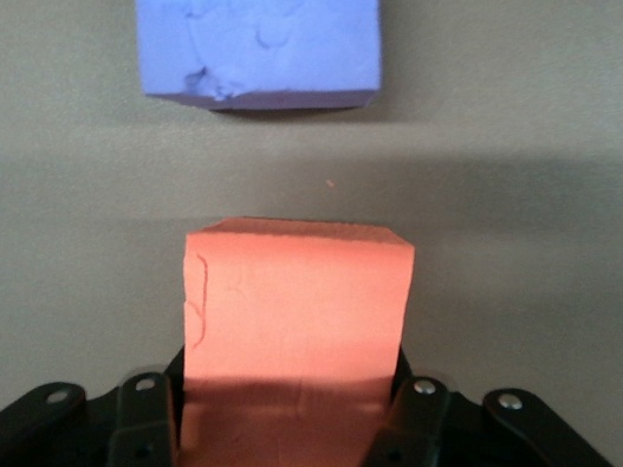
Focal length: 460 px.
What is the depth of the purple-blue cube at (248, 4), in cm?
11.4
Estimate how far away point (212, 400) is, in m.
0.121
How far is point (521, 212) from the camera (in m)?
0.175
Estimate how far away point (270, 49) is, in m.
0.115
